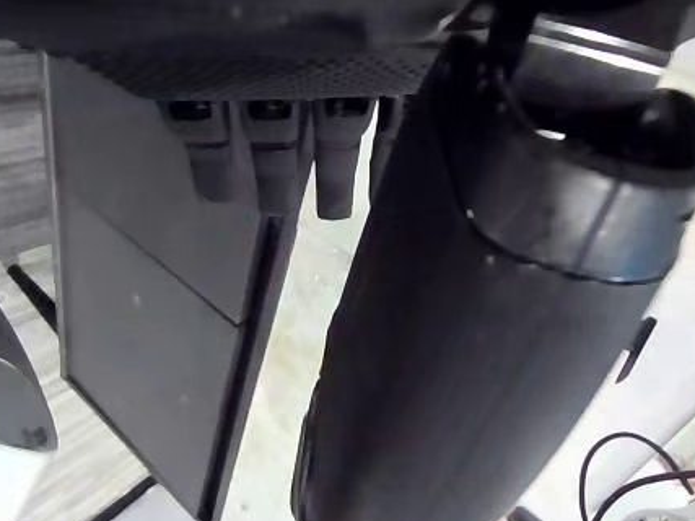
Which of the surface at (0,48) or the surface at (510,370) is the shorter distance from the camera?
the surface at (510,370)
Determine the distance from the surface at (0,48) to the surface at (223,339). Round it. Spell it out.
twenty-three inches
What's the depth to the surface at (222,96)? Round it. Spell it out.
three inches
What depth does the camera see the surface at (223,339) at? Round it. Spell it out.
twenty inches
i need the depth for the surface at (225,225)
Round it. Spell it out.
eighteen inches
